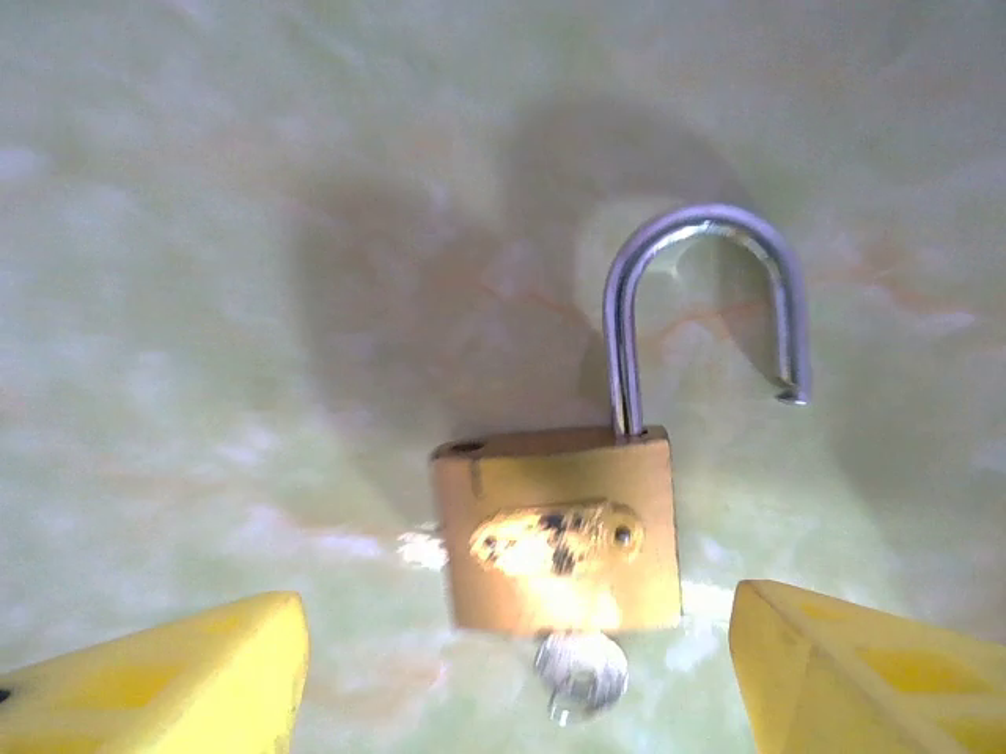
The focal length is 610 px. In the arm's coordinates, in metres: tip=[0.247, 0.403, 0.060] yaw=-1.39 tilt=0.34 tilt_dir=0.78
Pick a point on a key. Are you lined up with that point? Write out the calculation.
Key: at (580, 676)
Going straight down, the gripper lands at: (544, 545)
Error right in the picture ≈ 0.006 m
Error up in the picture ≈ -0.041 m
Picture right, in the arm's axes = (cos(yaw), sin(yaw)) = (cos(-1.39), sin(-1.39)) = (0.180, -0.984)
Picture up, in the arm's axes = (-sin(yaw), cos(yaw)) = (0.984, 0.180)
Move = error right × picture right + error up × picture up = 0.006 × (0.180, -0.984) + (-0.041) × (0.984, 0.180) = (-0.039, -0.013) m
New position = tip + move = (0.247, 0.403) + (-0.039, -0.013) = (0.208, 0.390) m
Distance to move = √((-0.039)² + (-0.013)²) = 0.041 m
Lined up (within 0.02 m)? 0.041 ≥ 0.02, so no
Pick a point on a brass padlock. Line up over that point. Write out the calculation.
Brass padlock: at (558, 531)
Going straight down, the gripper lands at: (544, 545)
Error right in the picture ≈ 0.003 m
Error up in the picture ≈ 0.004 m
Picture right, in the arm's axes = (cos(yaw), sin(yaw)) = (cos(-1.39), sin(-1.39)) = (0.180, -0.984)
Picture up, in the arm's axes = (-sin(yaw), cos(yaw)) = (0.984, 0.180)
Move = error right × picture right + error up × picture up = 0.003 × (0.180, -0.984) + 0.004 × (0.984, 0.180) = (0.004, -0.002) m
New position = tip + move = (0.247, 0.403) + (0.004, -0.002) = (0.251, 0.401) m
Distance to move = √(0.004² + (-0.002)²) = 0.004 m
Lined up to begin with (within 0.02 m)? 0.004 < 0.02, so yes
